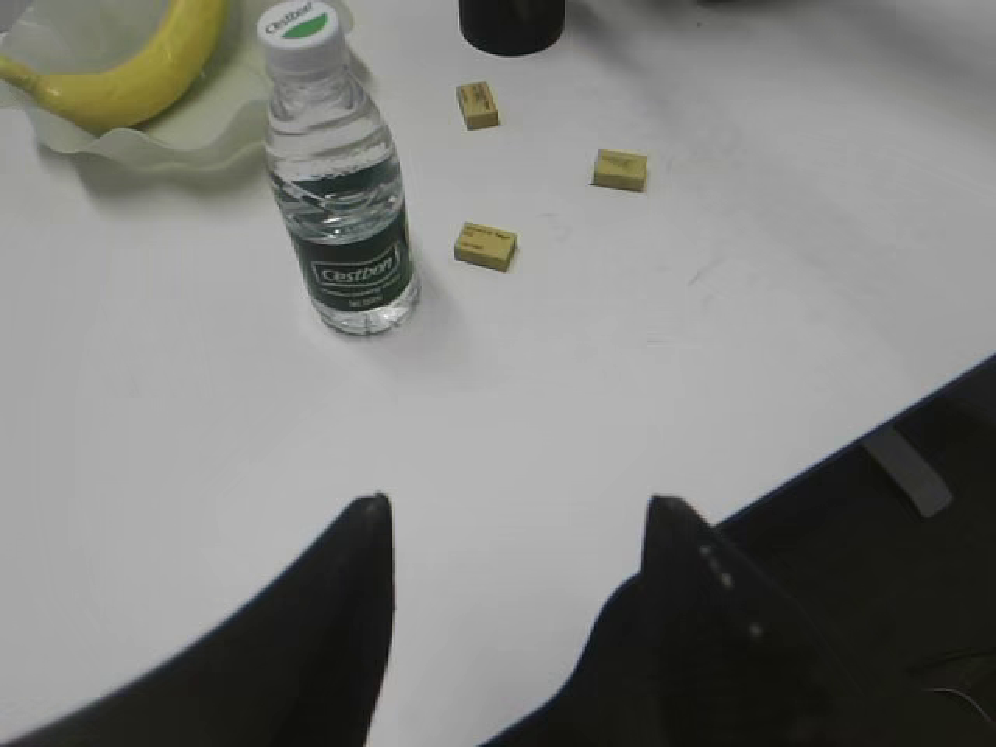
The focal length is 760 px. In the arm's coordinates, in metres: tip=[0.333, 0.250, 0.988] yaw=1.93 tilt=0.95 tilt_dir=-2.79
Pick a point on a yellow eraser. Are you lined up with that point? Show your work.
Yellow eraser: at (489, 248)
Going straight down, the gripper lands at: (500, 740)
Gap right in the image: about -0.008 m
Gap up in the image: about 0.248 m
Image right, in the arm's axes = (cos(yaw), sin(yaw)) = (cos(1.93), sin(1.93)) = (-0.352, 0.936)
Image up, in the arm's axes = (-sin(yaw), cos(yaw)) = (-0.936, -0.352)
Move = gap right * image right + gap up * image up = -0.008 * (-0.352, 0.936) + 0.248 * (-0.936, -0.352) = (-0.229, -0.095) m
New position = tip + move = (0.333, 0.250) + (-0.229, -0.095) = (0.104, 0.155) m
Length of the move = sqrt((-0.229)^2 + (-0.095)^2) = 0.248 m
Lined up (within 0.02 m)? 0.248 >= 0.02, so no
